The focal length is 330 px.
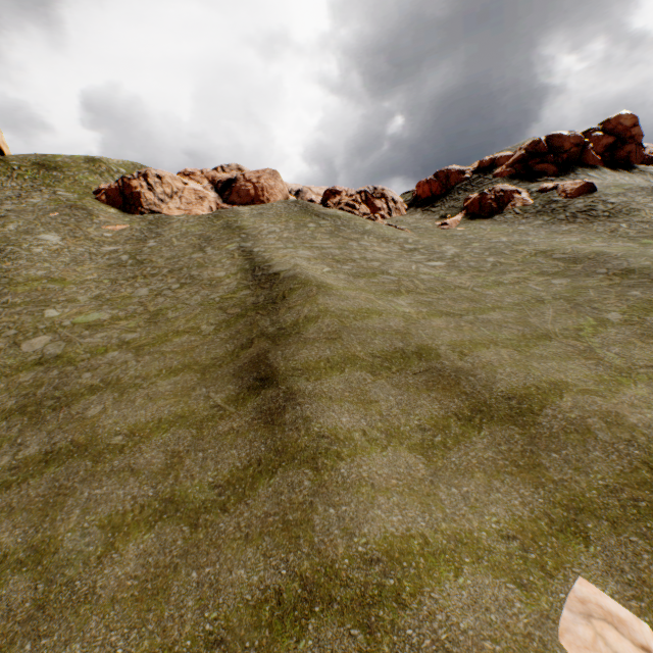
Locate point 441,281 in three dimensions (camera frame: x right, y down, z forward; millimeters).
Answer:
(7300, -2888, 20766)

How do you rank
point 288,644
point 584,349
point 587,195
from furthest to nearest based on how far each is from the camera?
point 587,195 → point 584,349 → point 288,644

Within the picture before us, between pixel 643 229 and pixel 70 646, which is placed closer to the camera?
pixel 70 646

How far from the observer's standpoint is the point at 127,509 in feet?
26.8

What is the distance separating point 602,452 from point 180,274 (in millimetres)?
23946

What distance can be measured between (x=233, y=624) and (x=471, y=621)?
162 inches

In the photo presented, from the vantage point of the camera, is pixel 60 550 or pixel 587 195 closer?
pixel 60 550

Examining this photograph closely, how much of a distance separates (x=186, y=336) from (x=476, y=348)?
1311cm

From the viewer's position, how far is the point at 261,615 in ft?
19.1

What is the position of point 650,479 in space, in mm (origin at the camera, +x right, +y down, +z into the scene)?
(7612, 3584, 7672)

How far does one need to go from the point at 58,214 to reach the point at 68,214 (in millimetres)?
957

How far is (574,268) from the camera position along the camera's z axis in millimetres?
20578

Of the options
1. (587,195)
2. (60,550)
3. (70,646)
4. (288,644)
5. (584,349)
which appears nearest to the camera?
(288,644)

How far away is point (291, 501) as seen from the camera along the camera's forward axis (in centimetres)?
750

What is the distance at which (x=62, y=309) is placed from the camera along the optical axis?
1914 centimetres

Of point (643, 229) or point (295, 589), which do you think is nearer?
point (295, 589)

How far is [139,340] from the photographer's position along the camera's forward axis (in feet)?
52.2

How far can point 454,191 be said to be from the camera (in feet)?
153

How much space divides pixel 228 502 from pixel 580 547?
774cm

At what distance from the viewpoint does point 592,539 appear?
687cm

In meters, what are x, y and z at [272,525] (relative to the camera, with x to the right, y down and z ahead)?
(-1.17, 4.36, 7.14)

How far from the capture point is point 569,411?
9547 mm

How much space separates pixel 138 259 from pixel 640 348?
103 ft
